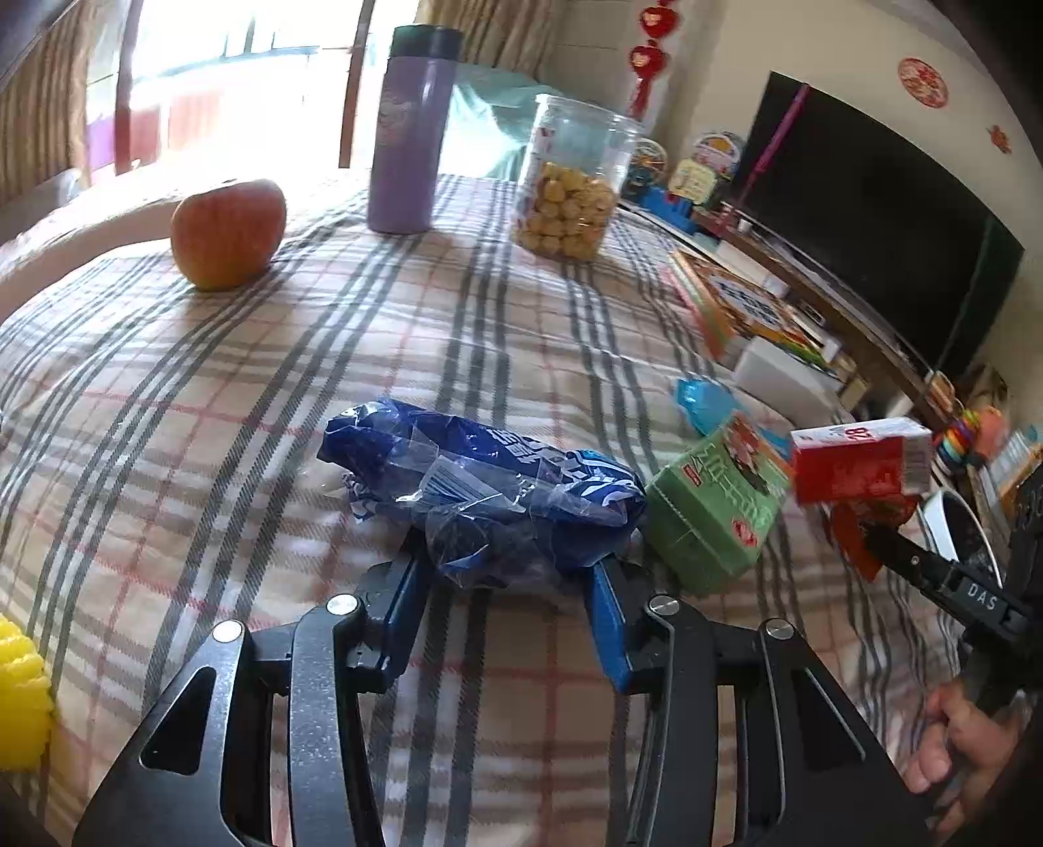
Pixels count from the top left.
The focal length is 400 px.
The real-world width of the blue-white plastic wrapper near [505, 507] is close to 4.3 cm.
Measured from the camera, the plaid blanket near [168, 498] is 11.5 cm away.
